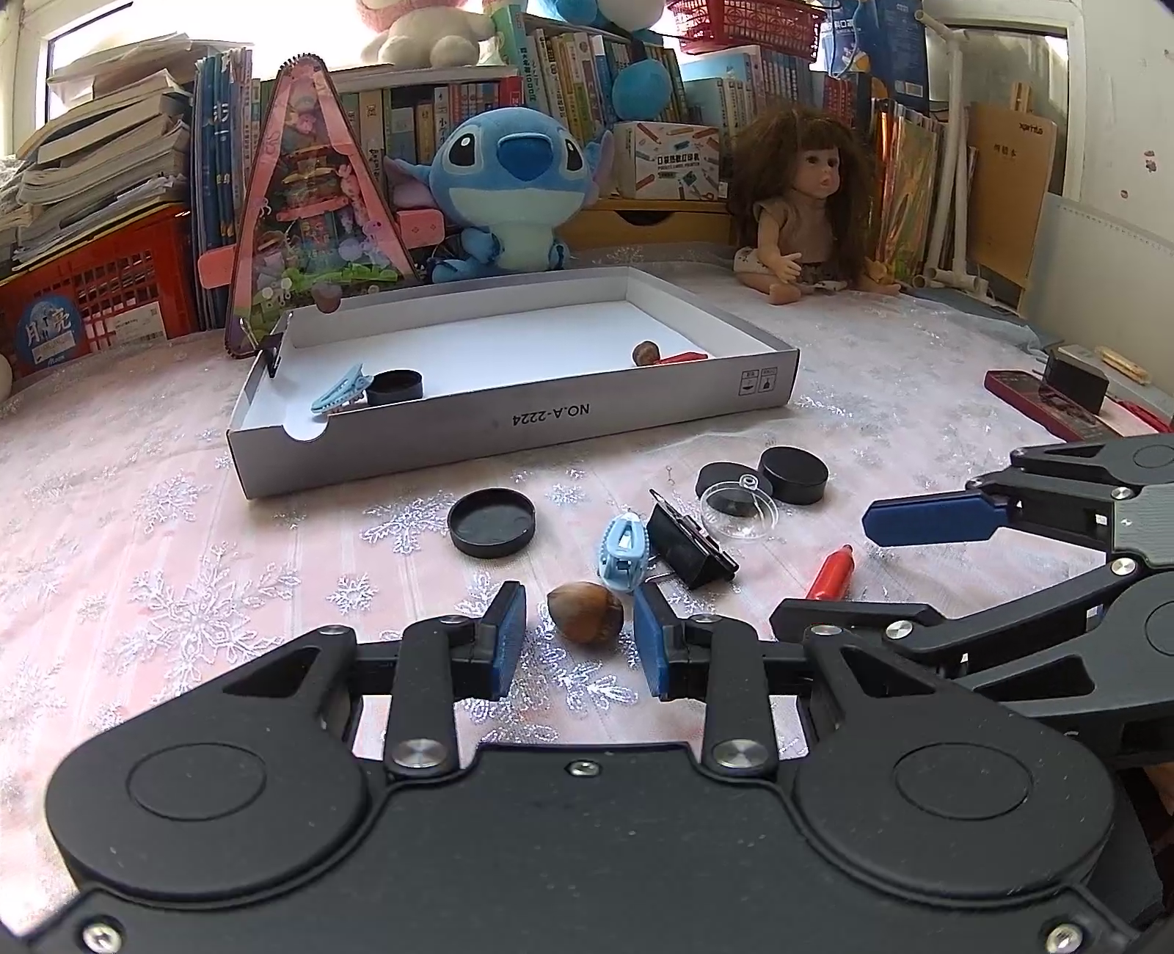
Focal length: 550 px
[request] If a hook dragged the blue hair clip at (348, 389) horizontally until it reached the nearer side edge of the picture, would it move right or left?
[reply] left
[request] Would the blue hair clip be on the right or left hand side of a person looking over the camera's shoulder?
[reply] left
